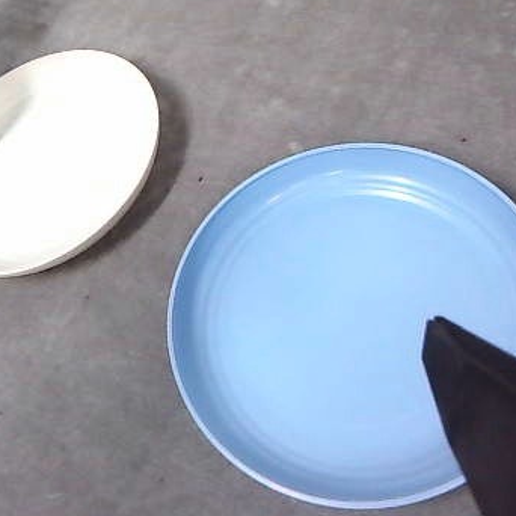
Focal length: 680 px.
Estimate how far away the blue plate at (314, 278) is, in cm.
35.3
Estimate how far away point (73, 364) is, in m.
0.423
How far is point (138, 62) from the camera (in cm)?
55.4
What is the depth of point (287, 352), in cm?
37.0
